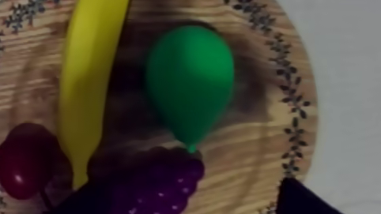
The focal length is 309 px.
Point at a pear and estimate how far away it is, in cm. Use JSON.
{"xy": [190, 76], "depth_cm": 19.1}
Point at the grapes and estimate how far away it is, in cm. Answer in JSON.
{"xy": [145, 199], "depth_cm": 21.4}
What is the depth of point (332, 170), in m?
0.303
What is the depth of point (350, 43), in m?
0.267
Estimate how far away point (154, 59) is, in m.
0.198
